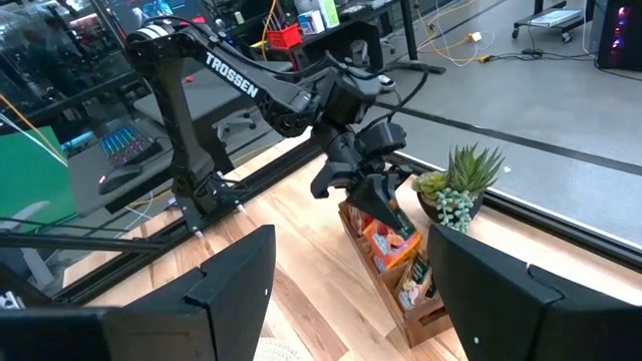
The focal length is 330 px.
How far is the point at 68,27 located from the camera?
10.014 feet

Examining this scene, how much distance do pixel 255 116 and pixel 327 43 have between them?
3.783 ft

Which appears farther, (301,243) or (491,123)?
(491,123)

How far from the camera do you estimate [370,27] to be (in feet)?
10.097

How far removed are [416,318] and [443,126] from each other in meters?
2.197

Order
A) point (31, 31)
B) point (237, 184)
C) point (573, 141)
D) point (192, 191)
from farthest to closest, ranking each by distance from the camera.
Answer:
point (31, 31), point (573, 141), point (237, 184), point (192, 191)

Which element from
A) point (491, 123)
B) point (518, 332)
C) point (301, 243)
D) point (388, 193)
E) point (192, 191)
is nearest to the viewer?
point (518, 332)

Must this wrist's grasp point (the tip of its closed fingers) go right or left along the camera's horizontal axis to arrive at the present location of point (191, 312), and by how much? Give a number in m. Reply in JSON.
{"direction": "left", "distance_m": 0.033}

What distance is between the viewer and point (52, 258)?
175.2 cm

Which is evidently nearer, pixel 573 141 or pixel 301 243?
pixel 301 243

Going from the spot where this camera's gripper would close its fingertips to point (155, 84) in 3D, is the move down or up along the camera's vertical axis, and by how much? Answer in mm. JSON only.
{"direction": "up", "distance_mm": 175}

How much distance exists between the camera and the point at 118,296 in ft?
2.097

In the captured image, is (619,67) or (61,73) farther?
(61,73)

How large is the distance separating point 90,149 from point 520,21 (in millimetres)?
3813

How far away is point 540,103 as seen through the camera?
2218 mm

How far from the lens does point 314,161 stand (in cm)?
82.6

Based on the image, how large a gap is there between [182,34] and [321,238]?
39.9 cm

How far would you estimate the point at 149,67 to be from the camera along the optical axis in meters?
0.498

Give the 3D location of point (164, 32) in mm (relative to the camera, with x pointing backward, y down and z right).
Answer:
(-475, -218, -242)

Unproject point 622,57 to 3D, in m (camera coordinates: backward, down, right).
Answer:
(-2.188, -0.835, 2.009)

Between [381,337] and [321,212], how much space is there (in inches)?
11.47

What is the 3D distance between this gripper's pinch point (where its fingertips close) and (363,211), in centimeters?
35.2

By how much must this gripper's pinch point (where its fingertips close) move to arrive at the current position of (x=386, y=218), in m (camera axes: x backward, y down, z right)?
(-0.331, 0.033, 0.070)

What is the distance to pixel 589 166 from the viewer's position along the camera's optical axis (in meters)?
1.639

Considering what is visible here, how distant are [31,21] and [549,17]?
475.6cm

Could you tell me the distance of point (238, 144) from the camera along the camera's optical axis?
310.8cm

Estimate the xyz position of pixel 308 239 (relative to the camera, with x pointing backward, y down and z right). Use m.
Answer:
(-0.607, 0.110, -0.035)
